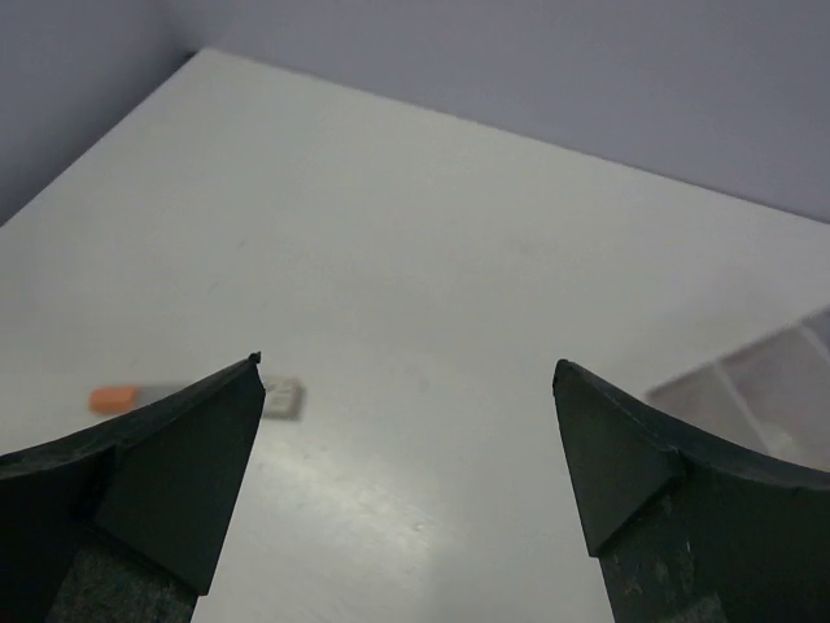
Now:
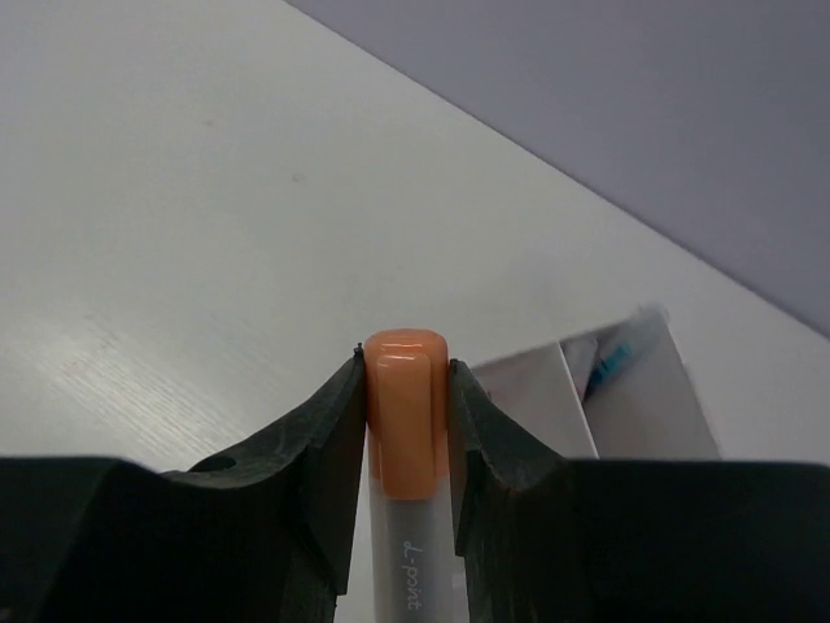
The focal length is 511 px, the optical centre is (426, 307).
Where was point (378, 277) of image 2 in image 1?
[596, 309]
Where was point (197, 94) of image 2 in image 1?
[426, 206]
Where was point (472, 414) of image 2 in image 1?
on the gripper
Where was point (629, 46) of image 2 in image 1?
[771, 84]
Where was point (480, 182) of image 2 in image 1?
[657, 220]
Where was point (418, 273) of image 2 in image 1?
[628, 300]
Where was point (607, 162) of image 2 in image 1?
[769, 178]
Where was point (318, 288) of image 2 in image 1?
[553, 326]
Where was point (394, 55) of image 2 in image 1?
[560, 141]
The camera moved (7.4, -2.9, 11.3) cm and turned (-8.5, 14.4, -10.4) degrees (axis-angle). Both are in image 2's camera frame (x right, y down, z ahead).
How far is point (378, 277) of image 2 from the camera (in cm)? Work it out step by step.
In image 1: (596, 309)
Lens distortion: small
With the camera's turn undone = (596, 309) rotated by (8.5, -14.4, 10.4) degrees = (467, 253)
Parallax in x = 467 - 378 = 89 px
Pixels from centre = 467 - 426 = 41 px
Depth = (focal length × move right - pixels from centre × move ahead) / parallax = (511 × 7.4 - 41 × 11.3) / 89 = (3781.4 - 463.3) / 89 = 3318.1 / 89 = 37.3 cm
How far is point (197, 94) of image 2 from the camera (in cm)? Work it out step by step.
In image 1: (426, 206)
Lens distortion: small
With the camera's turn undone = (426, 206) rotated by (8.5, -14.4, 10.4) degrees = (320, 110)
Parallax in x = 320 - 197 = 123 px
Pixels from centre = 320 - 426 = -106 px
Depth = (focal length × move right - pixels from centre × move ahead) / parallax = (511 × 7.4 - (-106) × 11.3) / 123 = (3781.4 - (-1197.8)) / 123 = 4979.2 / 123 = 40.5 cm
